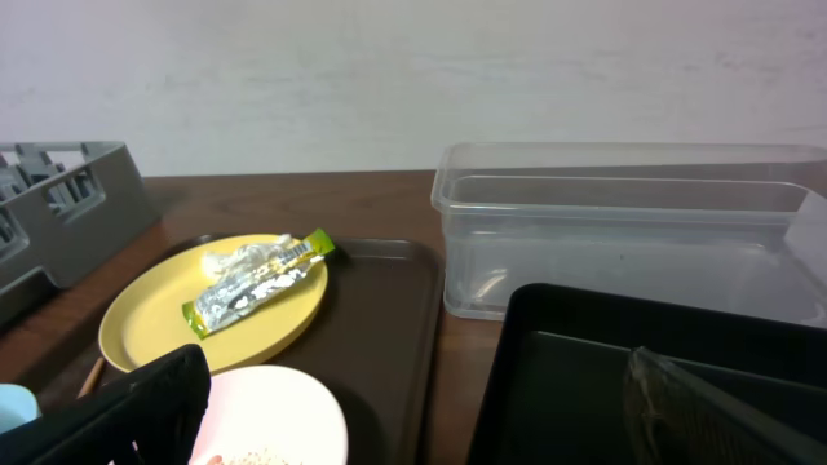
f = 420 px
Relative to the gripper, the plate at x=145, y=330 is on the left.
The lateral move that lines the hand up with the small yellow-green printed snack wrapper at x=246, y=289 is 14.0 cm to the left.
Along where the gripper points, the separation between its tips and the small yellow-green printed snack wrapper at x=246, y=289 is 22.8 cm.
